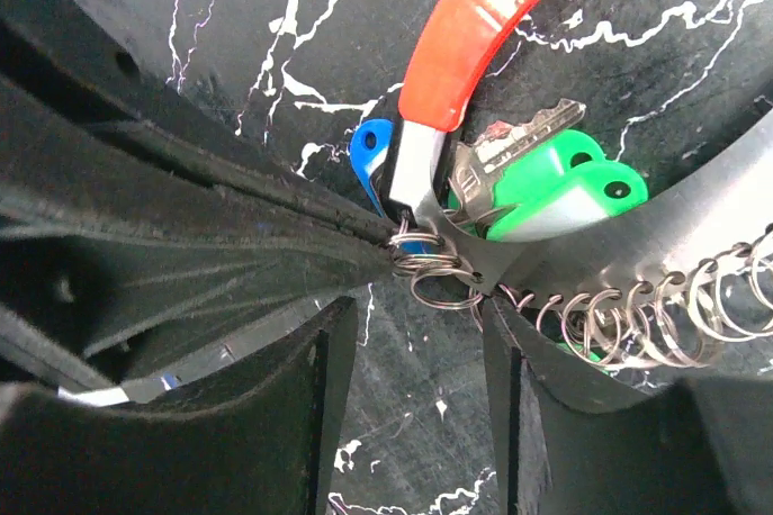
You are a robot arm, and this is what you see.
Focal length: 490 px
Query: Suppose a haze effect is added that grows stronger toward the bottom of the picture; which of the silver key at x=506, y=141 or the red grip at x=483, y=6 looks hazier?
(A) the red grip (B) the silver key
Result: B
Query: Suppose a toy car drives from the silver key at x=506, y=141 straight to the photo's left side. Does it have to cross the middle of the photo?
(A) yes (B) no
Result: A
